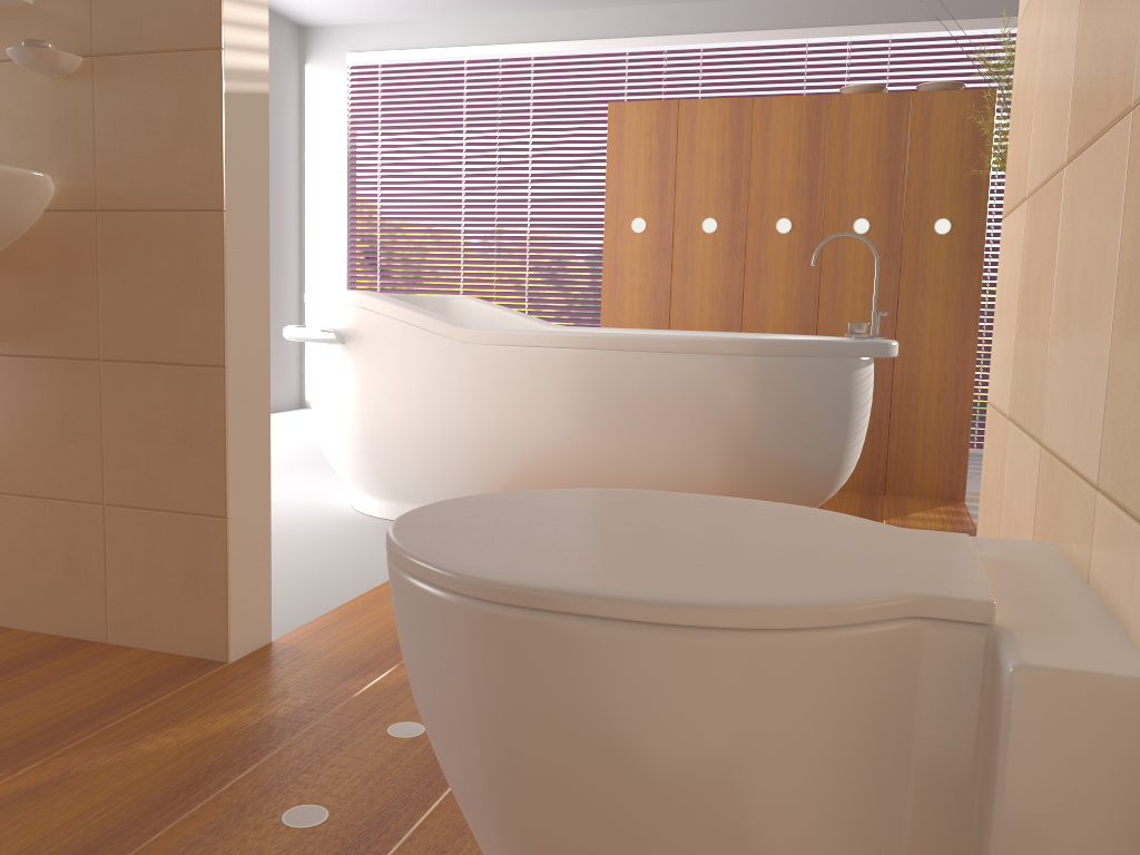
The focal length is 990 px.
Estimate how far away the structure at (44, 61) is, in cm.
171.7
